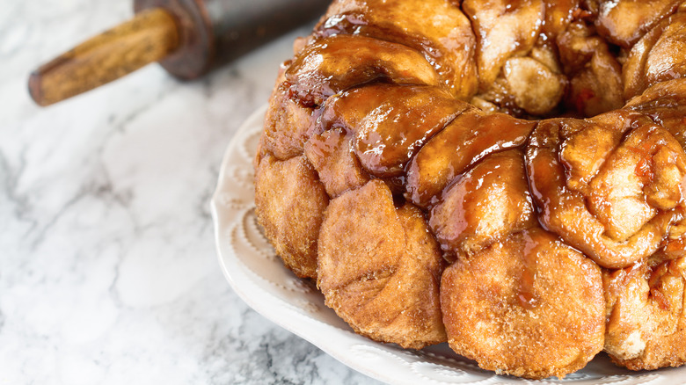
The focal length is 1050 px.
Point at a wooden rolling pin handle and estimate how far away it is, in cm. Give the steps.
Location: (105, 57)
Edge pixels: (30, 92), (176, 24)
Size in pixels = sqrt((176 - 30)^2 + (92 - 24)^2) = 161 px
Real size: about 8.1 cm
Depth = focal length * real size / size in pixels = 1050 * 8.1 / 161 = 52.8 cm
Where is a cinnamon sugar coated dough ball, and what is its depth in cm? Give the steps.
Location: (525, 306)
Edge pixels: (441, 297), (604, 316)
Size in pixels = sqrt((604 - 441)^2 + (316 - 297)^2) = 164 px
Real size: about 5.0 cm
Depth = focal length * real size / size in pixels = 1050 * 5.0 / 164 = 32.0 cm
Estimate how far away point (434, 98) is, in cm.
33.9
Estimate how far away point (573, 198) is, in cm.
31.4
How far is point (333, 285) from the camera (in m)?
0.35
